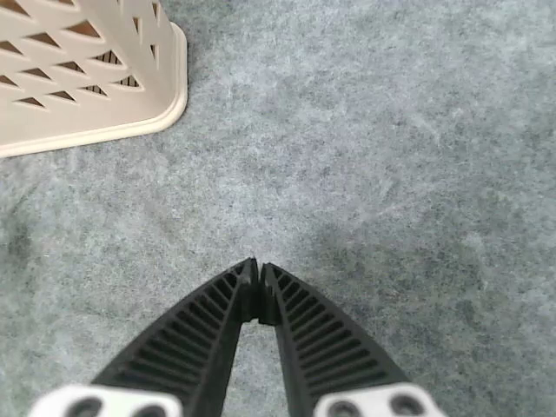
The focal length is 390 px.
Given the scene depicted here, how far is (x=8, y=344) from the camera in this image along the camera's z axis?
178mm

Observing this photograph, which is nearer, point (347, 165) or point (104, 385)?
point (104, 385)

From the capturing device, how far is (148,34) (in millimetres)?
175

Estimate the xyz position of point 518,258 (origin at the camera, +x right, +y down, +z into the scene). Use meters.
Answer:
(0.091, 0.019, 0.154)

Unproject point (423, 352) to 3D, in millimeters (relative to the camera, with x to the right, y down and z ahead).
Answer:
(51, 54, 147)

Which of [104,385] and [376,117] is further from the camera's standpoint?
[376,117]

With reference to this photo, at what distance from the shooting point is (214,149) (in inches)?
7.73

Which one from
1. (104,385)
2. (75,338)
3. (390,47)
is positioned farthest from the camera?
(390,47)

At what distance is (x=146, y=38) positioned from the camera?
6.85 inches

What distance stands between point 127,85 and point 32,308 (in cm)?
11.2

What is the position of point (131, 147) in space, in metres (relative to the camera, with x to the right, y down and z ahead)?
(-0.080, -0.032, 0.205)

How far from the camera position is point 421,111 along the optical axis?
0.183m

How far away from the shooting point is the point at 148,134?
0.206 meters

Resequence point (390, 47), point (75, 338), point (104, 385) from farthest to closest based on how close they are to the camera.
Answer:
1. point (390, 47)
2. point (75, 338)
3. point (104, 385)

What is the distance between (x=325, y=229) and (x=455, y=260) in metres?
0.054

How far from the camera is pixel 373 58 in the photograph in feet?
0.650

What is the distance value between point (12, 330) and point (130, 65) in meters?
0.132

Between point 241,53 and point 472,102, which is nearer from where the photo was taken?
point 472,102

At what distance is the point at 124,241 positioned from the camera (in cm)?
18.7

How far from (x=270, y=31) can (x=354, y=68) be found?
2.10 inches

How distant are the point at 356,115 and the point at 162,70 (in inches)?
3.74

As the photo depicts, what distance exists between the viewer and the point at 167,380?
8.1 centimetres

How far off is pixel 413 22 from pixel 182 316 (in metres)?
0.184
